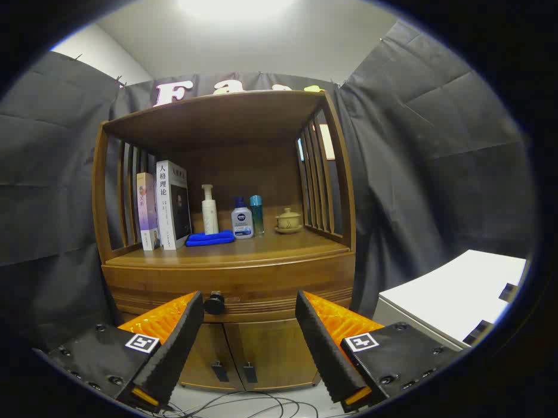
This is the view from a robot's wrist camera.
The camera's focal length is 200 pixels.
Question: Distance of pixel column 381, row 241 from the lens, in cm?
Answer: 98.2

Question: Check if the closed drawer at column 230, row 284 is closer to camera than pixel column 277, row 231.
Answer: yep

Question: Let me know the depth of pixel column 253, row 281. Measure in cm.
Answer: 32.1

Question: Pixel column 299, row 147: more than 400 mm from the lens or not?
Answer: yep

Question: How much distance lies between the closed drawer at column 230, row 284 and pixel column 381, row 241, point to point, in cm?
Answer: 94.2

